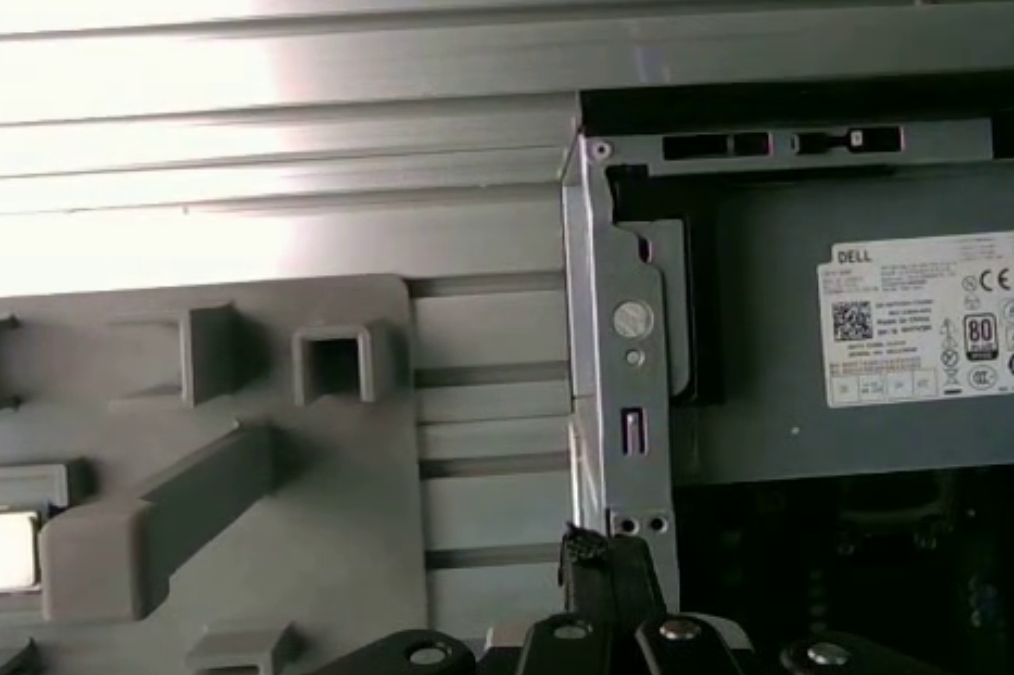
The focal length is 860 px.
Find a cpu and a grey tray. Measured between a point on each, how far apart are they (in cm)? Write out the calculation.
Cpu: pixel (1, 554), depth ≈ 35.3 cm
Grey tray: pixel (365, 571), depth ≈ 37.0 cm
Difference in the image plane ≈ 14.9 cm
Depth difference = 37.0 - 35.3 = 1.7 cm
Total distance = sqrt(difference in the image plane^2 + depth difference^2) = sqrt(14.9^2 + 1.7^2) = 15.0 cm
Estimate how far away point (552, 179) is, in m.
0.38
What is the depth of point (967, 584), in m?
0.36
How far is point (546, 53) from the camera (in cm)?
38.5
